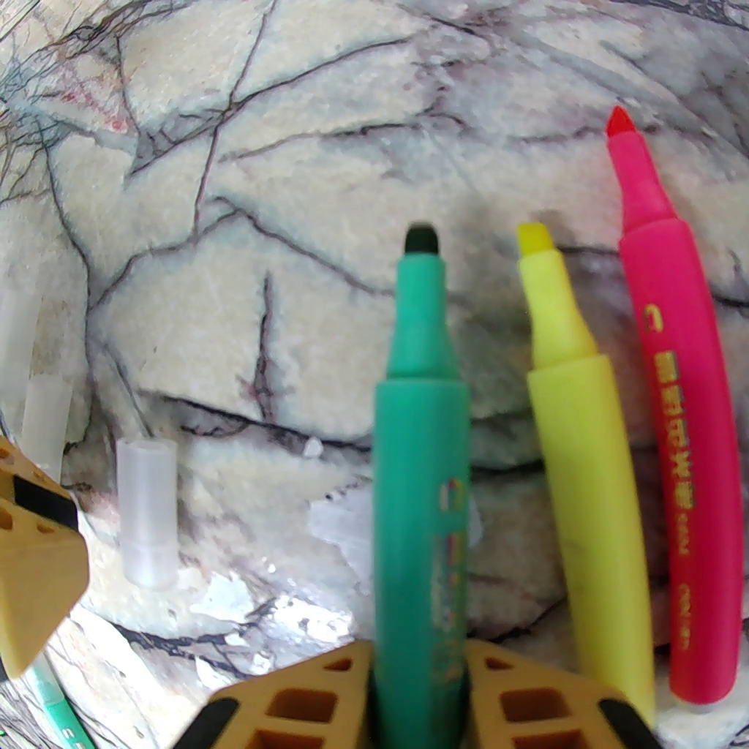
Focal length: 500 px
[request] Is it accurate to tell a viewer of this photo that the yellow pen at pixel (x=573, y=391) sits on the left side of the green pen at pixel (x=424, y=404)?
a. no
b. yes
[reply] a
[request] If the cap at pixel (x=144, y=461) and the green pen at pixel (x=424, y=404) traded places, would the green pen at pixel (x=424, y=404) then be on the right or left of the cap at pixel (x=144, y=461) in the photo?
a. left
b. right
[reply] a
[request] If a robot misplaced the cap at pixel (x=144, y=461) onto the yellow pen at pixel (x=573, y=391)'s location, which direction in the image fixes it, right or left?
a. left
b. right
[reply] a
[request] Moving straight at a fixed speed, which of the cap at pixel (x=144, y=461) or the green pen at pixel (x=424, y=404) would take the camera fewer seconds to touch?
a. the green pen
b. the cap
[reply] a
